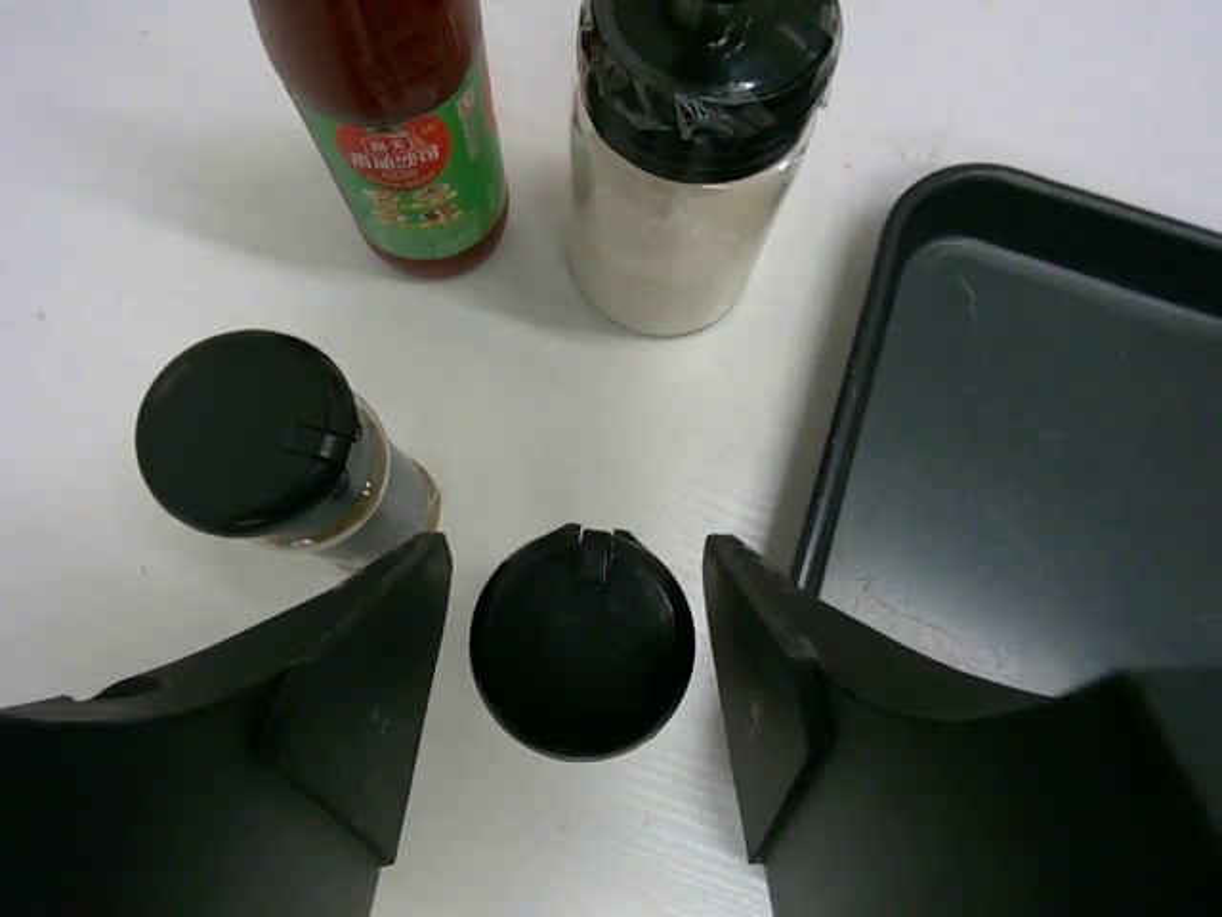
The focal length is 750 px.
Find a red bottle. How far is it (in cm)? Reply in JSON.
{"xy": [384, 77], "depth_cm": 16.9}
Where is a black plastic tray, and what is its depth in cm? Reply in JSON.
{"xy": [1016, 507], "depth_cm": 24.9}
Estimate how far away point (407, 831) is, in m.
0.221
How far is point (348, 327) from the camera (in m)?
0.256
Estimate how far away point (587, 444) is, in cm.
25.0
